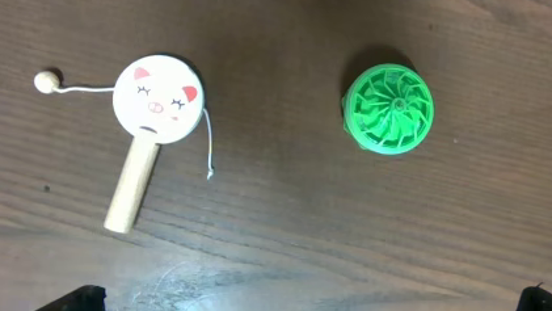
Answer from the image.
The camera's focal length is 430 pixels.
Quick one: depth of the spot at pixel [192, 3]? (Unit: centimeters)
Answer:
25.7 cm.
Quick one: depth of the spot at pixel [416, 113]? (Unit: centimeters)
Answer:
Somewhere near 23.7 cm.
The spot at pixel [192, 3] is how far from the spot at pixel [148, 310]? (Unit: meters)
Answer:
Somewhere around 0.184 m.
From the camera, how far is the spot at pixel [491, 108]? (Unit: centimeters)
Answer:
26.9 cm, roughly.
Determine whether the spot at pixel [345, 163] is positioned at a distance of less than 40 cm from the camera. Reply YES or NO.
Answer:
YES
